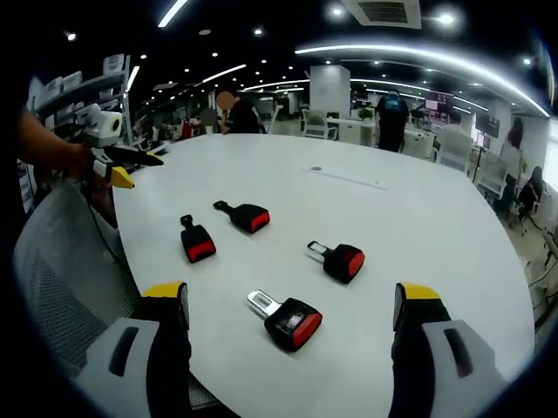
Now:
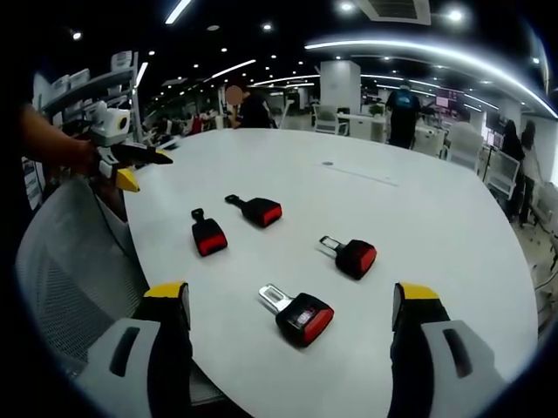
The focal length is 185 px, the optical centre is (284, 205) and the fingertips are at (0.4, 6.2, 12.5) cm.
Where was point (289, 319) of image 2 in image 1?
[277, 324]
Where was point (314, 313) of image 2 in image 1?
[302, 318]
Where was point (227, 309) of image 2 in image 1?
[217, 314]
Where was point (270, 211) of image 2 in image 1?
[258, 217]
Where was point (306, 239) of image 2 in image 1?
[294, 245]
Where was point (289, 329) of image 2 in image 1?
[278, 334]
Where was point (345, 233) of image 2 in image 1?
[335, 238]
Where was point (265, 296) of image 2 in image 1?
[254, 301]
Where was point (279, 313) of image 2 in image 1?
[268, 318]
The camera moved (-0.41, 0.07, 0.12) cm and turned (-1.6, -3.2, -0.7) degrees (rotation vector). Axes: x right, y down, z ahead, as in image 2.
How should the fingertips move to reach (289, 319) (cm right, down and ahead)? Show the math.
In image 1: (277, 324)
Lens distortion: too large to triangulate
Depth by eye ≈ 16.0 cm
Right of the camera ≈ 0.4 cm
Down from the camera ≈ 11.5 cm
Offset = (right, down, depth) - fingertips = (0.4, 11.5, 16.0) - (0.4, 6.2, 12.5) = (0.0, 5.3, 3.5) cm
Between the fingers? no
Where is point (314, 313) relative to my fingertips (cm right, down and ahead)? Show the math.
In image 1: (302, 318)
Lens distortion: too large to triangulate
Depth by eye ≈ 16.2 cm
Right of the camera ≈ 3.0 cm
Down from the camera ≈ 11.0 cm
Offset = (right, down, depth) - fingertips = (3.0, 11.0, 16.2) - (0.4, 6.2, 12.5) = (2.6, 4.8, 3.7) cm
Between the fingers? no
